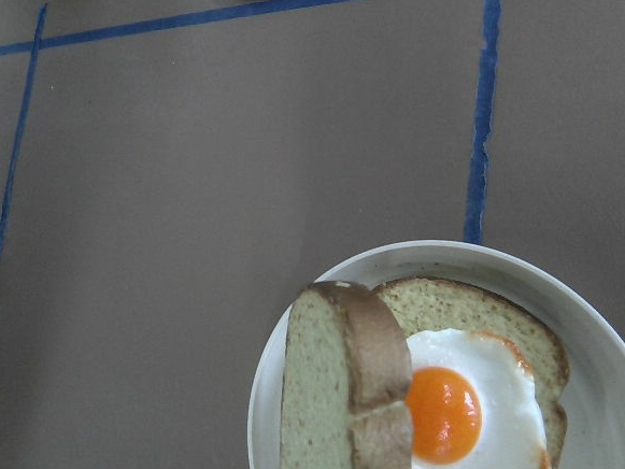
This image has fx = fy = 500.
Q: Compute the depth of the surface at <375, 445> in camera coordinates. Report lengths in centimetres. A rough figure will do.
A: 14
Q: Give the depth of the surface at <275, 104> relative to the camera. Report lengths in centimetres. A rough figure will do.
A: 34
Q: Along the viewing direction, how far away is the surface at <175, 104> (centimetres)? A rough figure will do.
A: 38
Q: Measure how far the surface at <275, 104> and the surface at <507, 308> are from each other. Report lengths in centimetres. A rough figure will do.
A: 20
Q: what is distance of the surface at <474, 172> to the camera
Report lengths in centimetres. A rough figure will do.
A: 28
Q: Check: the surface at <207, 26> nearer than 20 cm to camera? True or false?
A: false
